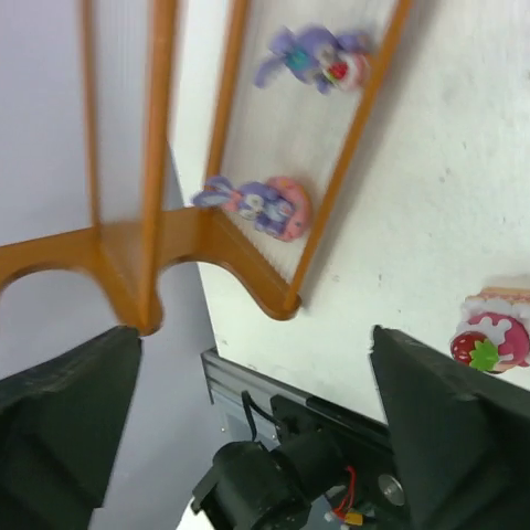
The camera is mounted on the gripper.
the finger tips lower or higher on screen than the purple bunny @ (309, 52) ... lower
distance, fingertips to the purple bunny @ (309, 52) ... 211 mm
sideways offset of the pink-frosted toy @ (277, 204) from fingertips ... right 21 mm
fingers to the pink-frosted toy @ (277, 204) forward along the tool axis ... 207 mm
